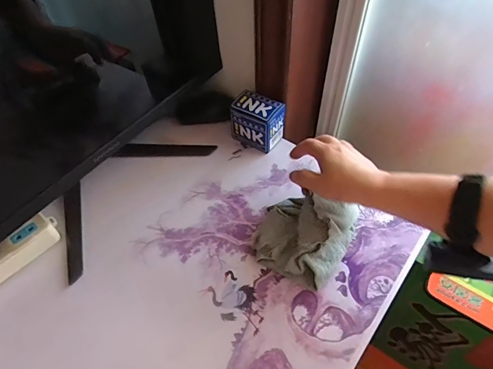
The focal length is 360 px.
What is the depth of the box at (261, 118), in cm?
58.1
